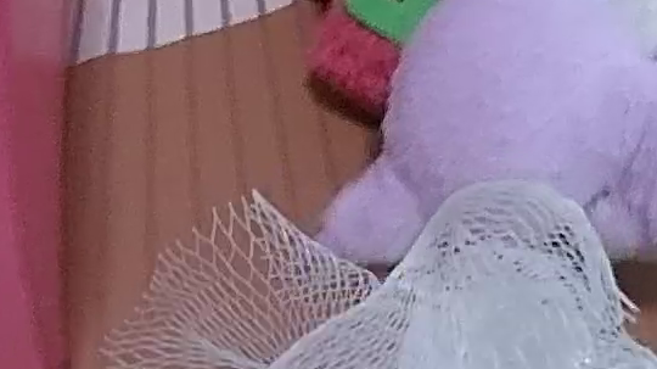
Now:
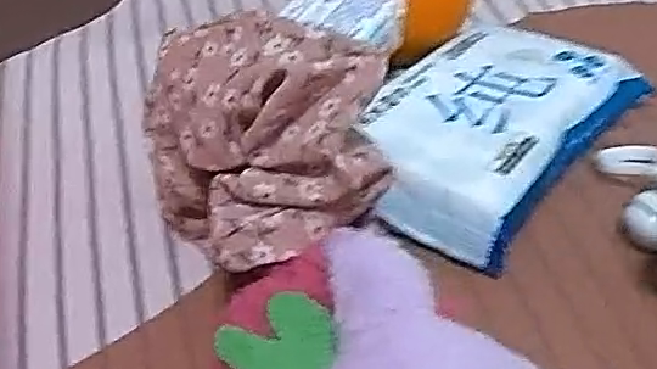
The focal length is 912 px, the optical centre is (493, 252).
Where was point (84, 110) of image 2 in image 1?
out of view
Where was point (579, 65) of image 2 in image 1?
out of view
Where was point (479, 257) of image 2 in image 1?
hidden
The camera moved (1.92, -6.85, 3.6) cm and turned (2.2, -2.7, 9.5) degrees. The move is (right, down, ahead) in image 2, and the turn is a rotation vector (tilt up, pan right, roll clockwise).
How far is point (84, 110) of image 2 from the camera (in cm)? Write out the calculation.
Same point in image 1: out of view, so can't triangulate
Depth ≈ 32.4 cm
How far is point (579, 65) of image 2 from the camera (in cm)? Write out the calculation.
Same point in image 1: out of view, so can't triangulate
Depth ≈ 33.3 cm
